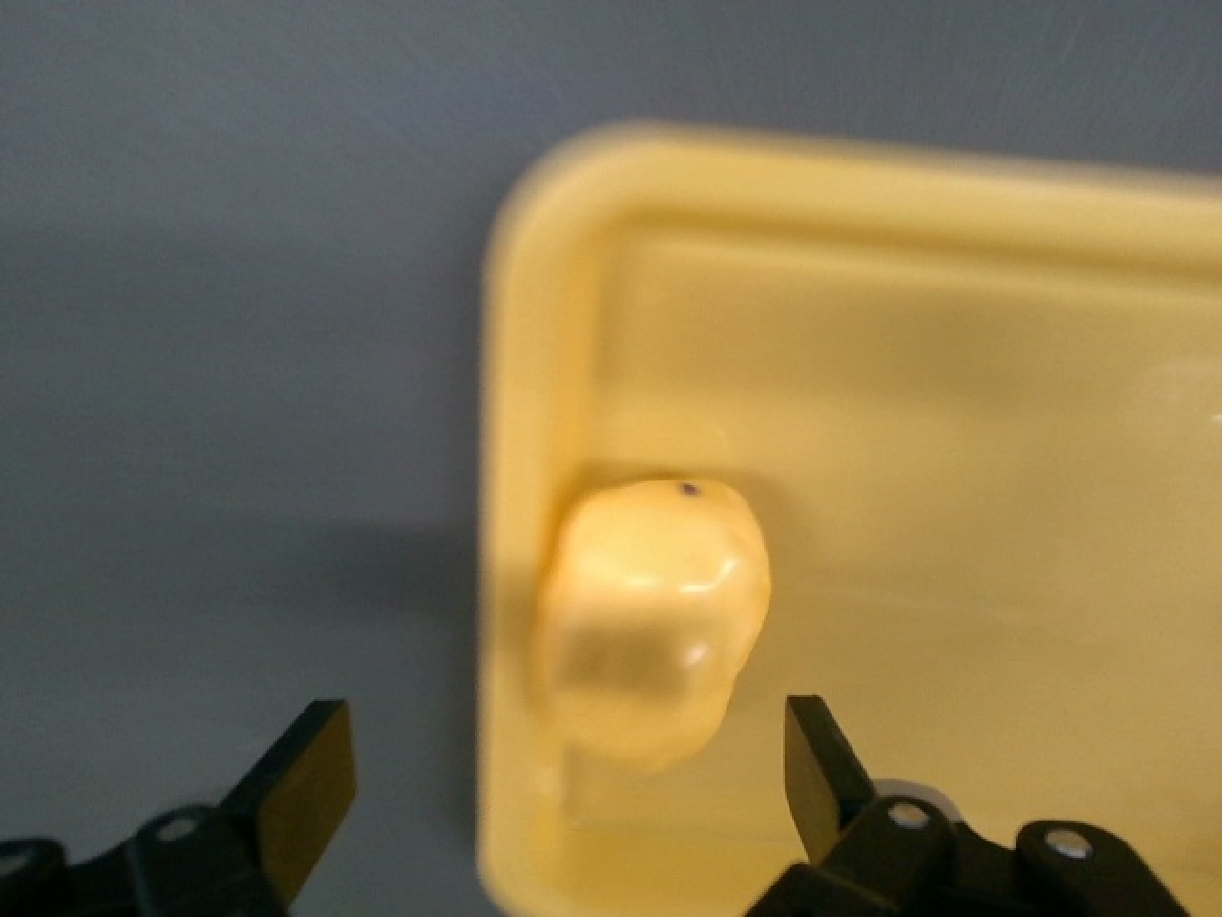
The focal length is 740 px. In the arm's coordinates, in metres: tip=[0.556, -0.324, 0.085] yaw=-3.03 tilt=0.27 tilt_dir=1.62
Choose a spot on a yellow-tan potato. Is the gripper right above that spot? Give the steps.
Yellow-tan potato: at (657, 618)
Spot straight below the gripper: (579, 653)
Error right in the picture ≈ 0.021 m
Error up in the picture ≈ 0.012 m
Picture right, in the arm's axes = (cos(yaw), sin(yaw)) = (cos(-3.03), sin(-3.03)) = (-0.994, -0.111)
Picture up, in the arm's axes = (-sin(yaw), cos(yaw)) = (0.111, -0.994)
Move = error right × picture right + error up × picture up = 0.021 × (-0.994, -0.111) + 0.012 × (0.111, -0.994) = (-0.020, -0.014) m
Goal = tip + move = (0.556, -0.324) + (-0.020, -0.014) = (0.536, -0.338) m
Distance to move = √((-0.020)² + (-0.014)²) = 0.024 m
Lined up (within 0.02 m)? 0.024 ≥ 0.02, so no
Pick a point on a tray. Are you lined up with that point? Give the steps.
Tray: at (955, 384)
Spot straight below the gripper: (579, 653)
Error right in the picture ≈ 0.109 m
Error up in the picture ≈ 0.061 m
Picture right, in the arm's axes = (cos(yaw), sin(yaw)) = (cos(-3.03), sin(-3.03)) = (-0.994, -0.111)
Picture up, in the arm's axes = (-sin(yaw), cos(yaw)) = (0.111, -0.994)
Move = error right × picture right + error up × picture up = 0.109 × (-0.994, -0.111) + 0.061 × (0.111, -0.994) = (-0.102, -0.073) m
Goal = tip + move = (0.556, -0.324) + (-0.102, -0.073) = (0.454, -0.397) m
Distance to move = √((-0.102)² + (-0.073)²) = 0.125 m
Lined up (within 0.02 m)? 0.125 ≥ 0.02, so no
